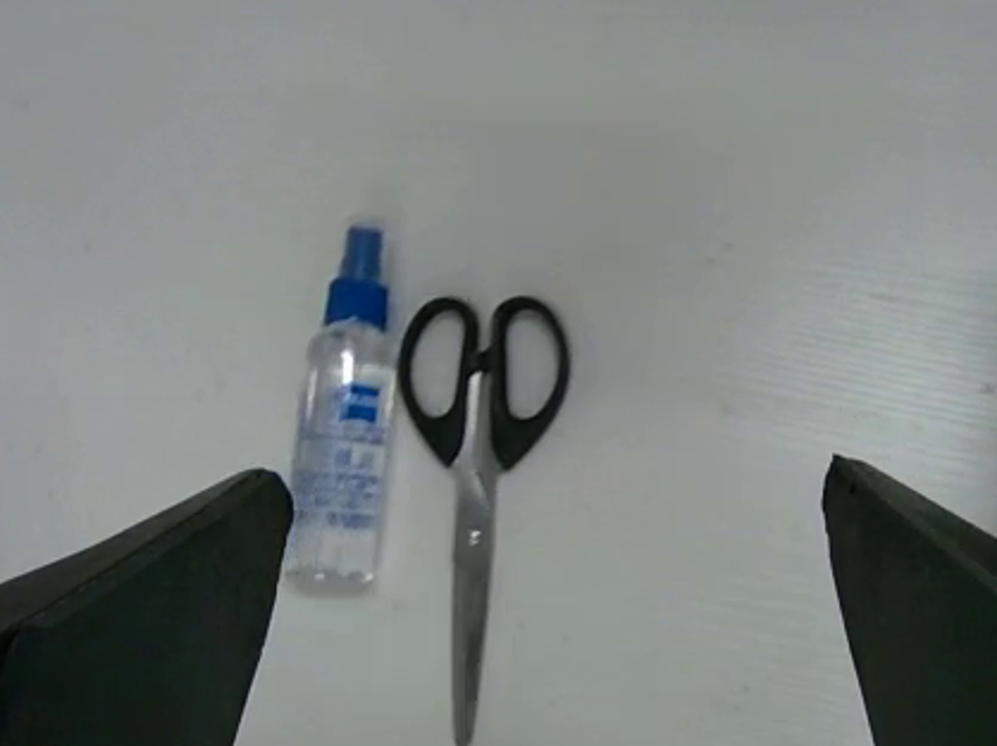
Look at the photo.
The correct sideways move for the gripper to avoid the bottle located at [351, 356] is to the right.
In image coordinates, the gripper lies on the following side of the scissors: right.
